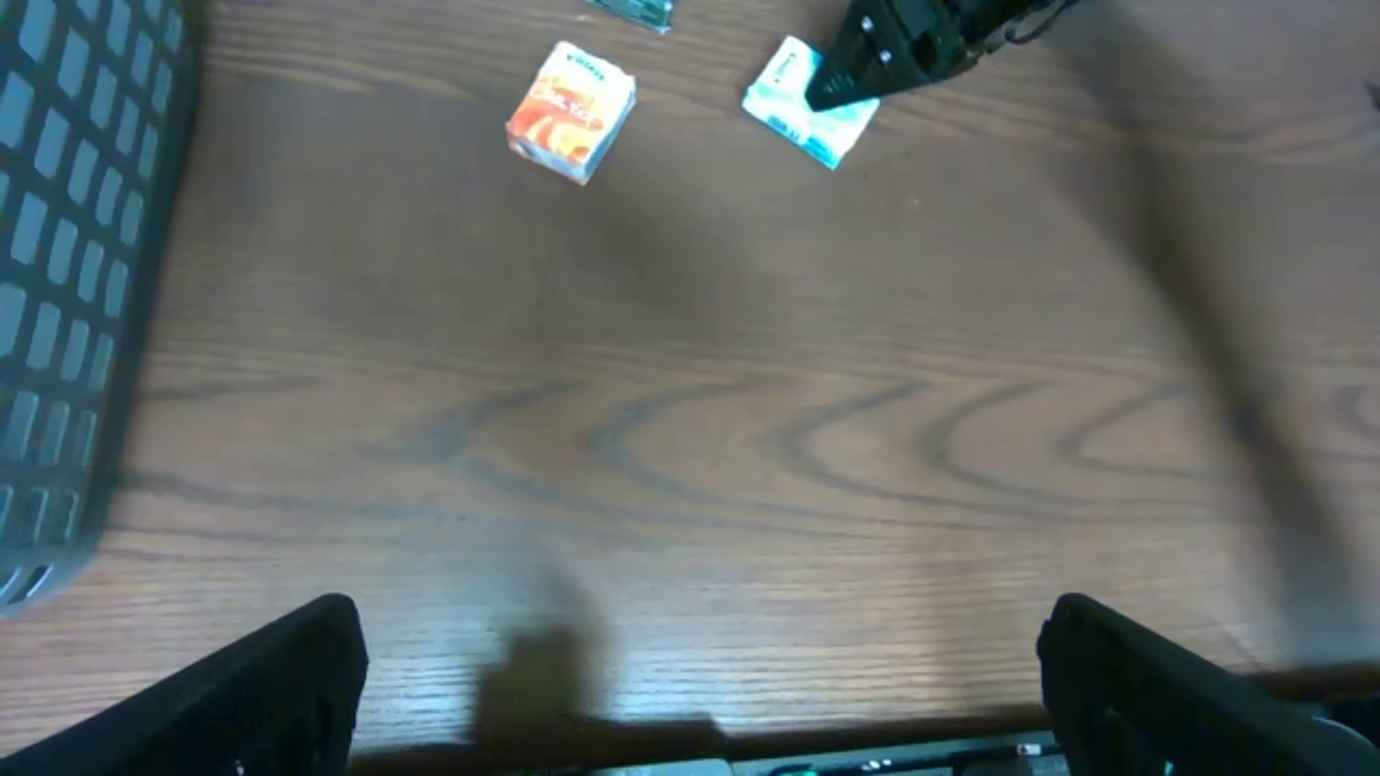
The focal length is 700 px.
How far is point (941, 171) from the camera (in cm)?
48.9
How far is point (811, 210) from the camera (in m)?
0.463
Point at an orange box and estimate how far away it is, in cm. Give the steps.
Location: (568, 119)
Opposite edges: (541, 163), (603, 61)
Size in the image = sqrt((603 - 541)^2 + (163 - 61)^2) = 119 px
Actual size: about 7.5 cm
Distance from the camera = focal length * actual size / size in the image = 700 * 7.5 / 119 = 44.1 cm
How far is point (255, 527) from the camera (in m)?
0.365
